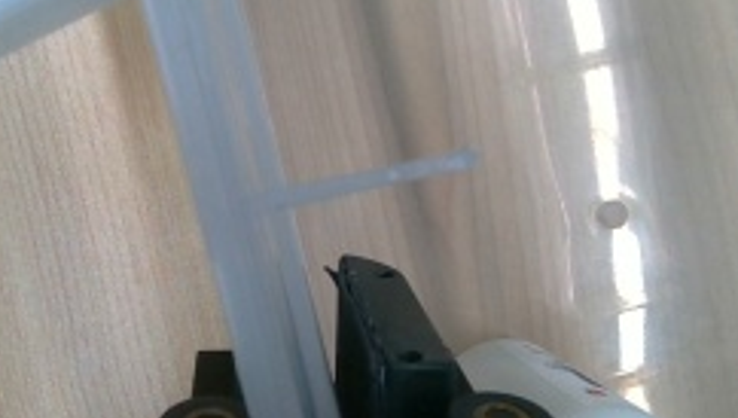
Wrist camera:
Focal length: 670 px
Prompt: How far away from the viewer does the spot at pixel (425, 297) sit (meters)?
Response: 0.153 m

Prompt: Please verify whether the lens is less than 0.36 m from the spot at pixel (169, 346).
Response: Yes

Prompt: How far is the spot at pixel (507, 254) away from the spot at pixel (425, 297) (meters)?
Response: 0.021 m

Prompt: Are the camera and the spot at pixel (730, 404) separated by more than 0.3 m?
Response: No

